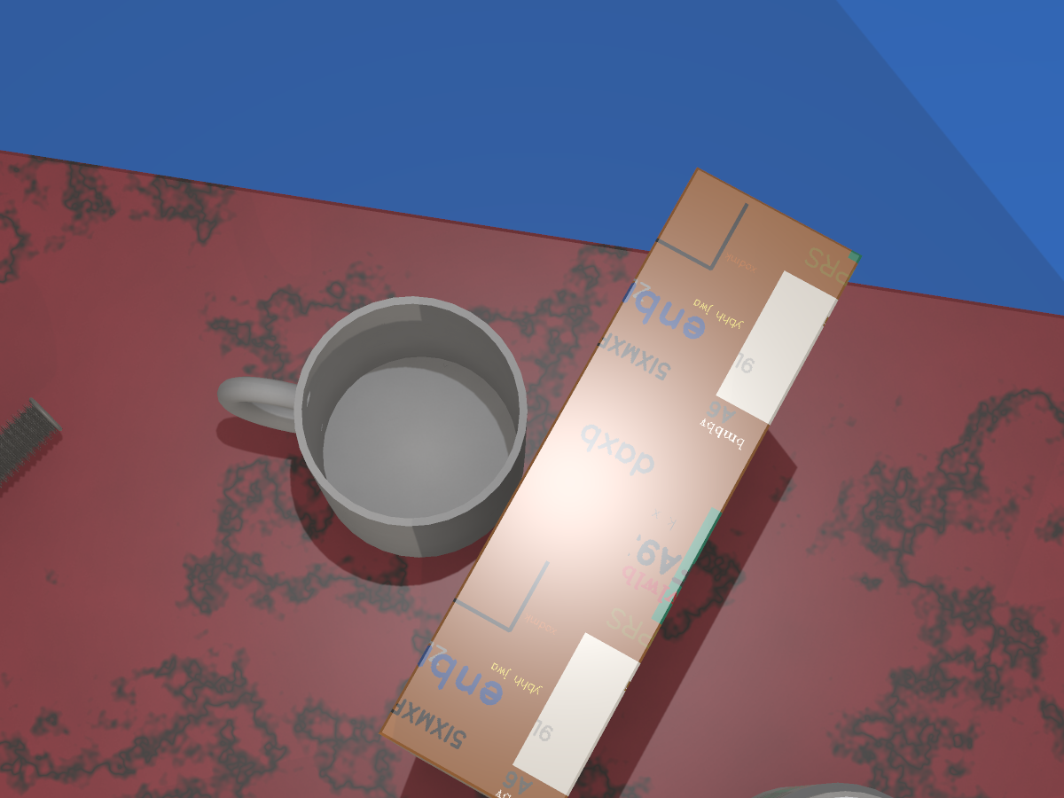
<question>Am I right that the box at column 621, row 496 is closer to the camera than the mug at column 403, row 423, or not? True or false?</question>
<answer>True</answer>
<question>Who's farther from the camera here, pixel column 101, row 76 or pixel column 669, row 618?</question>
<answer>Pixel column 101, row 76</answer>
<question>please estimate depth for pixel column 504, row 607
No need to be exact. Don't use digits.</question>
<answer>Twenty-six inches</answer>
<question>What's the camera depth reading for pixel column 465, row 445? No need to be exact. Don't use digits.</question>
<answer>Thirty-eight inches</answer>
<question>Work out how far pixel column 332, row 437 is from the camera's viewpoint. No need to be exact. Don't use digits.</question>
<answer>Thirty-eight inches</answer>
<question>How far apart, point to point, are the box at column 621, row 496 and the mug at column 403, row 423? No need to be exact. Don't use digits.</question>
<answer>Twelve inches</answer>
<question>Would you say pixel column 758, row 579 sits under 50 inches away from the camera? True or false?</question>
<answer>True</answer>
